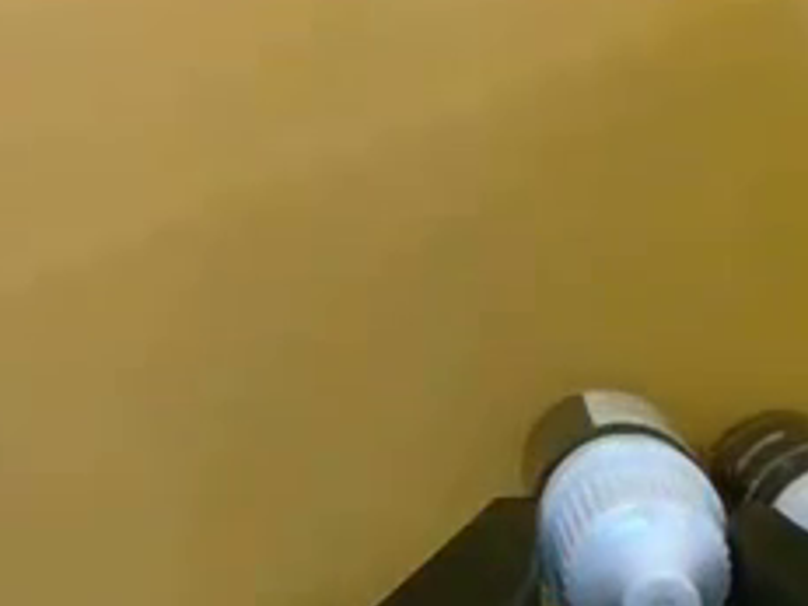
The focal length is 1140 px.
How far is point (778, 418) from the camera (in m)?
0.14
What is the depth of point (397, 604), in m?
0.08
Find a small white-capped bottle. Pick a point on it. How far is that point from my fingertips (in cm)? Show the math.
Where the fingertips would meet: pixel (649, 562), depth ≈ 11.0 cm
Small white-capped bottle: pixel (631, 541), depth ≈ 9.3 cm
Ahead = object depth - fingertip depth = 9.3 - 11.0 = -1.7 cm
Right of the fingertips ≈ -0.3 cm
Down from the fingertips ≈ -0.5 cm
Straight-line distance = sqrt(ahead^2 + right^2 + down^2) = sqrt((-1.7)^2 + (-0.3)^2 + (-0.5)^2) = 1.8 cm
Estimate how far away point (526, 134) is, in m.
0.13
